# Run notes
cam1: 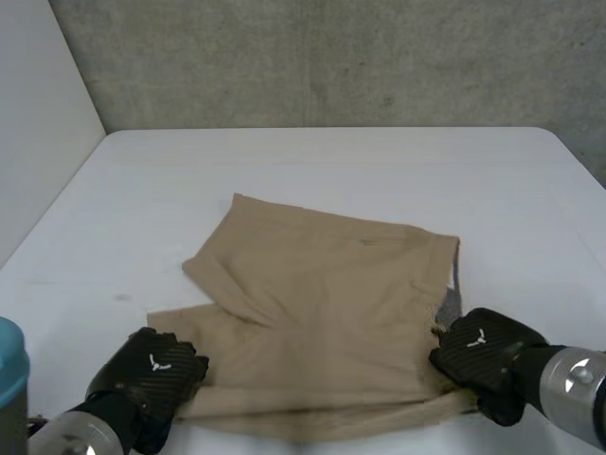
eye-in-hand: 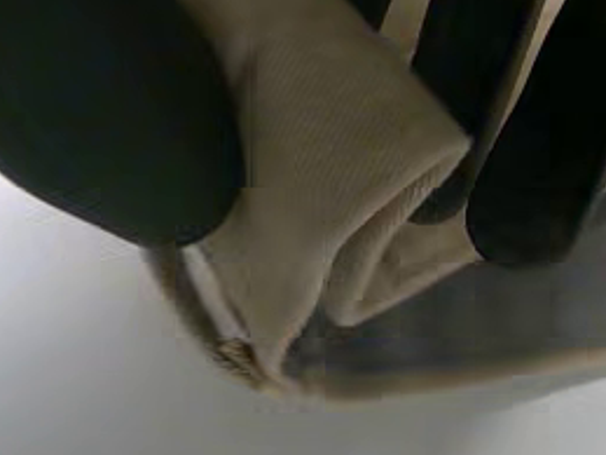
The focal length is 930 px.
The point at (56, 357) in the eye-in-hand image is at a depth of 30.7 centimetres.
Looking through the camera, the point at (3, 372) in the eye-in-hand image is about 30.5 centimetres away.
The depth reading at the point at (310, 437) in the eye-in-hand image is 30.0 centimetres.
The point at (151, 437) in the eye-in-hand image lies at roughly 29.9 centimetres from the camera.
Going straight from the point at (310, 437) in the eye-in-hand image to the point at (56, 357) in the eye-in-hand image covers 8.6 centimetres.
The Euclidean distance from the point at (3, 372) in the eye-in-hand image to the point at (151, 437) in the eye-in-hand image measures 5.2 centimetres.
